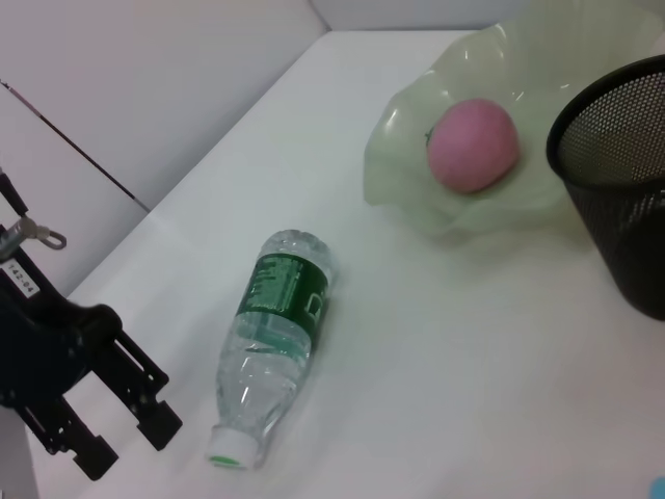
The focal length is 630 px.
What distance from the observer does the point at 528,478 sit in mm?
312

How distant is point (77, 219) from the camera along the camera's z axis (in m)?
0.830

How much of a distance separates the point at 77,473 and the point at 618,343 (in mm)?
448

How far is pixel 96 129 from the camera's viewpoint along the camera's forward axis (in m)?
0.815

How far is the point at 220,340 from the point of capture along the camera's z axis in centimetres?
54.5

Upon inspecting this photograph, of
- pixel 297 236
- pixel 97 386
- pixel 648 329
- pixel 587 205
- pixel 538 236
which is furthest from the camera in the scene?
pixel 97 386

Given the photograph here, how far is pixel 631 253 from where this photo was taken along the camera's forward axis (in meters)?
0.295

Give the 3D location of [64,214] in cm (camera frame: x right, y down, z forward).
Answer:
(-35.4, -4.7, 82.0)

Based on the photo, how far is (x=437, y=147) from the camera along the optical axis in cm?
44.8

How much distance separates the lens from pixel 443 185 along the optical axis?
47.4 cm

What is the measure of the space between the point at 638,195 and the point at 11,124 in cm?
73.0

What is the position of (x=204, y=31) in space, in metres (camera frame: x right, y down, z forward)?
(-0.175, -0.285, 0.823)

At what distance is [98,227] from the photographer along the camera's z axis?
84.8cm

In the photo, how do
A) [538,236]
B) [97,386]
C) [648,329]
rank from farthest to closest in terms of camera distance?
1. [97,386]
2. [538,236]
3. [648,329]

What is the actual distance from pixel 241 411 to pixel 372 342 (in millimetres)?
99

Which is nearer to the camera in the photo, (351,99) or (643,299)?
(643,299)

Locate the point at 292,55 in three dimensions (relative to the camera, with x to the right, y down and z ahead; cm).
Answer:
(-6.5, -27.3, 88.3)

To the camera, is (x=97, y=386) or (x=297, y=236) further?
(x=97, y=386)

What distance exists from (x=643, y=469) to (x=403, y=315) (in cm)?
18.4

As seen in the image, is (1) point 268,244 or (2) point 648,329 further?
(1) point 268,244

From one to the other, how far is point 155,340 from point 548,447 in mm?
407

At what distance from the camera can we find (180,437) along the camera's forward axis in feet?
1.614

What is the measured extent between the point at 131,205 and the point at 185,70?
0.197 m
